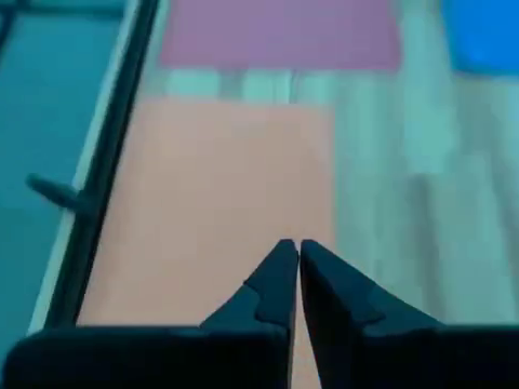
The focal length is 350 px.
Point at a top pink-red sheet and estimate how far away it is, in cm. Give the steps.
Location: (226, 34)
Edge pixels: (164, 35), (398, 35)
Apparent span = 398 - 164 = 234 px
Physical span ≈ 31.2 cm
Depth = focal length * physical span / apparent span = 350 * 31.2 / 234 = 46.7 cm
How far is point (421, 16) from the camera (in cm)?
48.2
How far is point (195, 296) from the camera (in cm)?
32.7
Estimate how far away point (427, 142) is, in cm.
39.9
